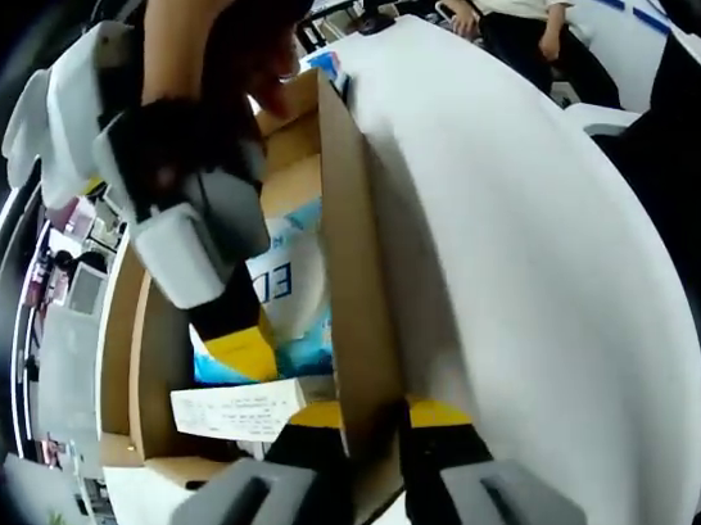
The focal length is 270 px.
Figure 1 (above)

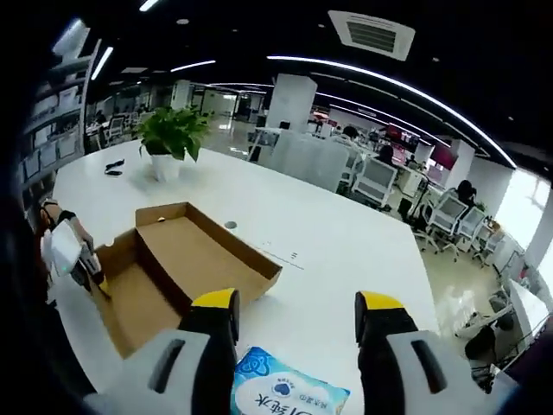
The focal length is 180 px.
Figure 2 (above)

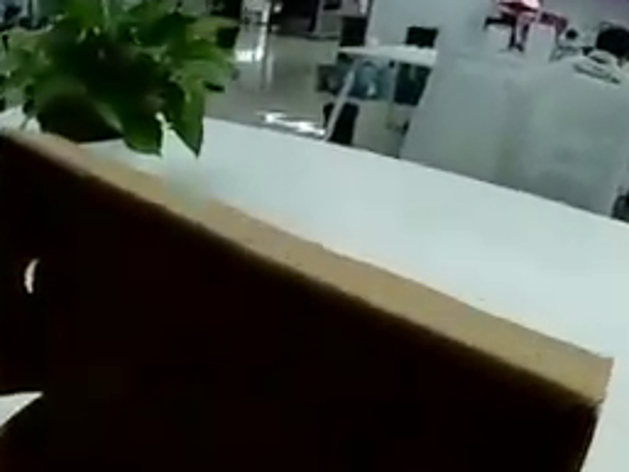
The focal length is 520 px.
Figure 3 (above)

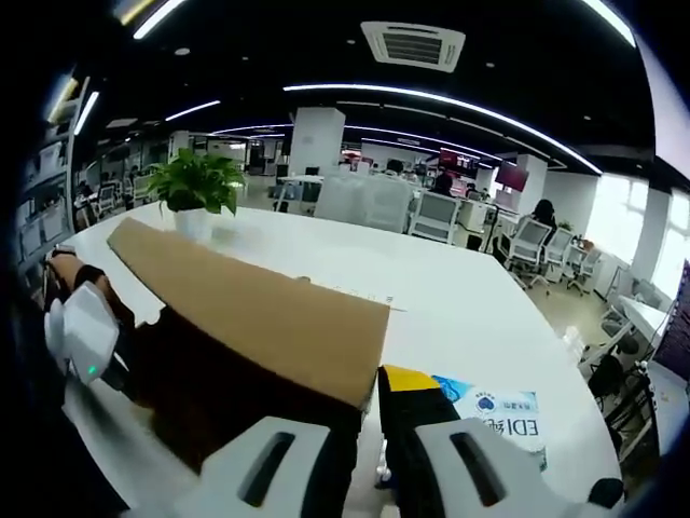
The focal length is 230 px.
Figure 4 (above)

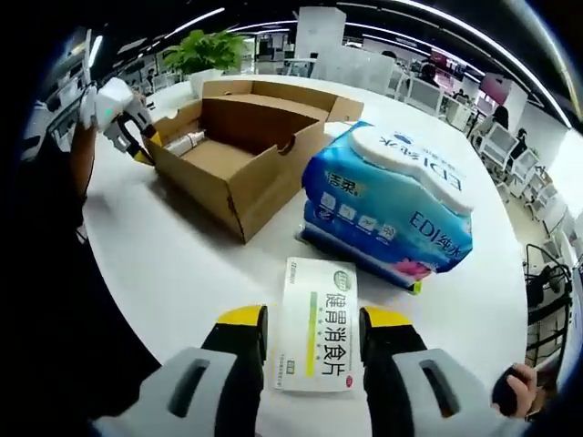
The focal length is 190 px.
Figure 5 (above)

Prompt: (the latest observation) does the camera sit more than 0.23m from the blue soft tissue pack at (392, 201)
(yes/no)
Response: no

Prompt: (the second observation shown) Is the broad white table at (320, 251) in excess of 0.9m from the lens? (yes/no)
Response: no

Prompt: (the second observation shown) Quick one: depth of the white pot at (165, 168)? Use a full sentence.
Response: The depth of the white pot at (165, 168) is 0.633m.

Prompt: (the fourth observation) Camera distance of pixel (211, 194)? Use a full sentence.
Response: Pixel (211, 194) is at a depth of 0.573m.

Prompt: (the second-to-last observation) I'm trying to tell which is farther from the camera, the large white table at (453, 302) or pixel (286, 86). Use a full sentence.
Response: When the large white table at (453, 302) and pixel (286, 86) are compared by camera distance, the farther is pixel (286, 86).

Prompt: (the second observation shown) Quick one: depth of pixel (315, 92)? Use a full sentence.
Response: The distance from the camera to pixel (315, 92) is 4.687m.

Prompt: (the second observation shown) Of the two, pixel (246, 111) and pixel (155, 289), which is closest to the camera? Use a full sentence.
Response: Of pixel (246, 111) and pixel (155, 289), nearest the camera position is pixel (155, 289).

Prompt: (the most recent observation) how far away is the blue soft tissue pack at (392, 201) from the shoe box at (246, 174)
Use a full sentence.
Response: The segment joining the shoe box at (246, 174) and the blue soft tissue pack at (392, 201) has a length of 0.116m.

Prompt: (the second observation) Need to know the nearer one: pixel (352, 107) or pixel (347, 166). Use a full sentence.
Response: Between pixel (352, 107) and pixel (347, 166), the one that comes first in depth is pixel (347, 166).

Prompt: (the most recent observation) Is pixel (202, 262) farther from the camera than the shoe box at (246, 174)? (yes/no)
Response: yes

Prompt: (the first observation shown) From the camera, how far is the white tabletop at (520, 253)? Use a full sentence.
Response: Along the camera's viewing axis, the white tabletop at (520, 253) is 0.143m out.

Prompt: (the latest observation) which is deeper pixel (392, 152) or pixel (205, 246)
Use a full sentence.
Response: Of pixel (392, 152) and pixel (205, 246), the one farther from the camera is pixel (205, 246).

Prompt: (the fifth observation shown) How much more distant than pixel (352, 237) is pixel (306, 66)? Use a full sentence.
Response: The extra depth of pixel (306, 66) over pixel (352, 237) is 3.000m.

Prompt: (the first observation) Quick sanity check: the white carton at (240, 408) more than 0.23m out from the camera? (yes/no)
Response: no

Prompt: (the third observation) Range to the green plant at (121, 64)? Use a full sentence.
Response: The green plant at (121, 64) appears at a camera distance of 0.626m.

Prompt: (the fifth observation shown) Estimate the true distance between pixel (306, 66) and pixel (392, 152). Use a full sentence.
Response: Pixel (392, 152) lies at a distance from pixel (306, 66) of about 4.556m.

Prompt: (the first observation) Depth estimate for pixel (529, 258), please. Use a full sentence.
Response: Pixel (529, 258) sits 0.138m from the camera.

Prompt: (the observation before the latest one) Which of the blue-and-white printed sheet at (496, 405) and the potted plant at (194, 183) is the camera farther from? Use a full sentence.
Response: As for the blue-and-white printed sheet at (496, 405) and the potted plant at (194, 183), the farther away is the potted plant.

